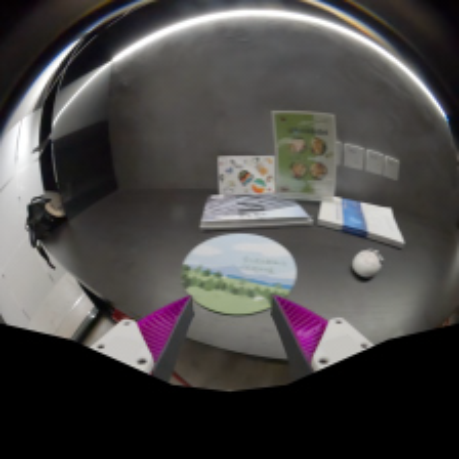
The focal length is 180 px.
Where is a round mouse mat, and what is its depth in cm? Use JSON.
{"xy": [240, 273], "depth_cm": 32.1}
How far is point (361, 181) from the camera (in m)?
0.546
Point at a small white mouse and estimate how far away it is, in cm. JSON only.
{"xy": [367, 263], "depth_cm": 26.6}
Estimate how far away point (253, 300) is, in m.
0.266
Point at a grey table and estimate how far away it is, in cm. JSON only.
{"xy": [123, 236], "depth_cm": 46.0}
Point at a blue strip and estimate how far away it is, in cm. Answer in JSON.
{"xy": [361, 218], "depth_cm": 44.0}
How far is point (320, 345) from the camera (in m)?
0.070
